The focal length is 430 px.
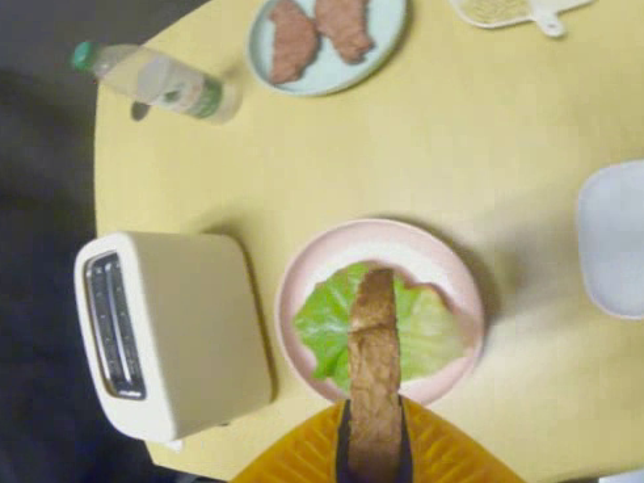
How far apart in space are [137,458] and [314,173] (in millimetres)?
867

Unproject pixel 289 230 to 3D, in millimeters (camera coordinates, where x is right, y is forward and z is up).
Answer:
(-38, 485, 14)

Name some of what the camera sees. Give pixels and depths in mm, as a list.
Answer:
- pink plate (369, 242): 417 mm
- greens (436, 334): 372 mm
- toaster (185, 334): 373 mm
- bread slice (374, 364): 118 mm

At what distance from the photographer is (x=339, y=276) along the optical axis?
1.373ft

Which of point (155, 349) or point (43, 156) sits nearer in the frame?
point (155, 349)

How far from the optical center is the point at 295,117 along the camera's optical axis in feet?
1.597

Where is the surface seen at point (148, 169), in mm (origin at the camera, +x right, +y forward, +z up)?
(-269, 618, 124)

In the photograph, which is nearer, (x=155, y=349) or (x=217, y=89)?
(x=155, y=349)

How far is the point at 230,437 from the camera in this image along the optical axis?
53.0 cm

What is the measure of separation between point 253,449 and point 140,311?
0.998 feet

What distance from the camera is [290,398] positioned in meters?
0.479

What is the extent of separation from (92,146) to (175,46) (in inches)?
14.54

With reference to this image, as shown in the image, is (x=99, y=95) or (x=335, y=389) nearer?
(x=335, y=389)

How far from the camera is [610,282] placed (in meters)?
0.311

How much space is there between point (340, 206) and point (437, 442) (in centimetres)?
36.4

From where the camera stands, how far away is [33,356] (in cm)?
69.3

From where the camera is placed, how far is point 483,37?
378mm

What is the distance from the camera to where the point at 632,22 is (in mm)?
296
